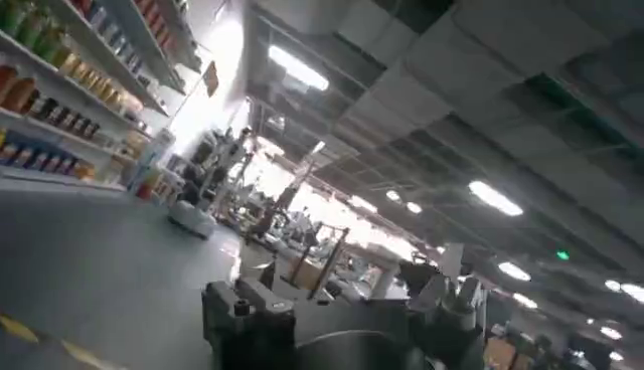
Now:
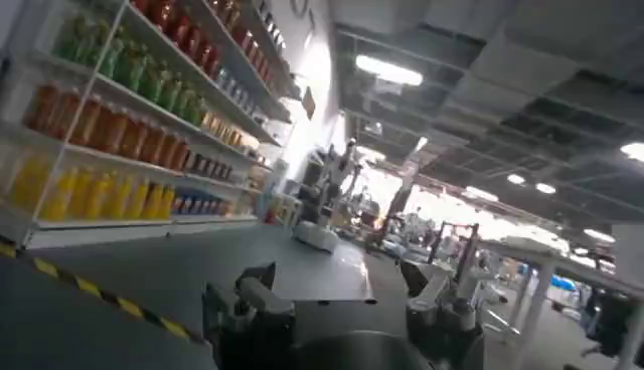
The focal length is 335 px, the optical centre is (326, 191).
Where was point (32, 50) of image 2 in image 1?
out of view
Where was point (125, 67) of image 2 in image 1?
out of view
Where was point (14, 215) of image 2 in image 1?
out of view
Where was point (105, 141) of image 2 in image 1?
out of view
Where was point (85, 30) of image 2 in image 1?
out of view
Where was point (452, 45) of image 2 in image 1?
[359, 61]
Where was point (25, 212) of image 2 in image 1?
out of view
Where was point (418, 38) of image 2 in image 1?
[330, 45]
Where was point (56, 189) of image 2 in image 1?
out of view
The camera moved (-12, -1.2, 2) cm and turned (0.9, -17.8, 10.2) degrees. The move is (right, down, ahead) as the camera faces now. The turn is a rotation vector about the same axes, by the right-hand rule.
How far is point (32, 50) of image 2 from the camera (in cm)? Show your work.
Match in image 1: out of view, so can't triangulate
Estimated depth ≈ 132.7 cm
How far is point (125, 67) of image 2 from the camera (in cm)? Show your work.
Match in image 1: out of view, so can't triangulate
Estimated depth ≈ 155.0 cm
